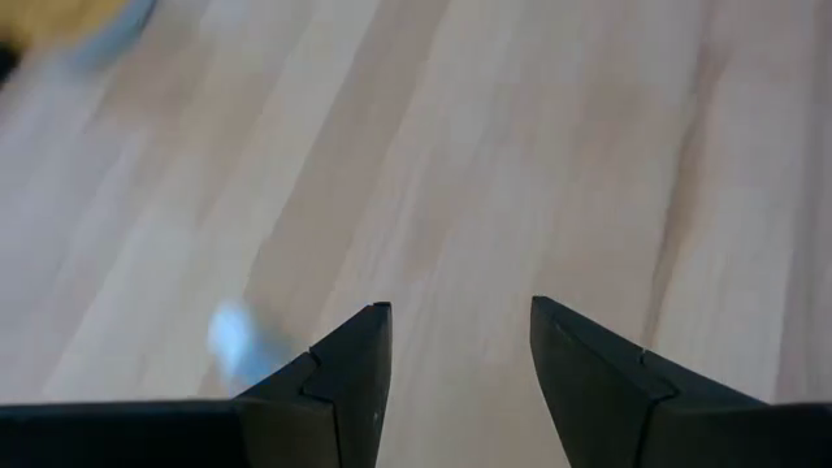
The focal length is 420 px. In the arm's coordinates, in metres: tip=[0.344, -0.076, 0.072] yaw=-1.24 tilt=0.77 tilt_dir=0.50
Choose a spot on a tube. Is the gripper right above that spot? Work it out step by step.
Tube: pixel (234, 336)
Spot straight below the gripper: (474, 353)
Offset right in the image ≈ -0.108 m
Offset up in the image ≈ 0.010 m
Image right, in the arm's axes = (cos(yaw), sin(yaw)) = (cos(-1.24), sin(-1.24)) = (0.325, -0.946)
Image up, in the arm's axes = (-sin(yaw), cos(yaw)) = (0.946, 0.325)
Move = offset right * image right + offset up * image up = -0.108 * (0.325, -0.946) + 0.010 * (0.946, 0.325) = (-0.026, 0.105) m
Target = tip + move = (0.344, -0.076) + (-0.026, 0.105) = (0.318, 0.029) m
Length of the move = sqrt((-0.026)^2 + 0.105^2) = 0.108 m
Lined up (within 0.02 m)? 0.108 >= 0.02, so no
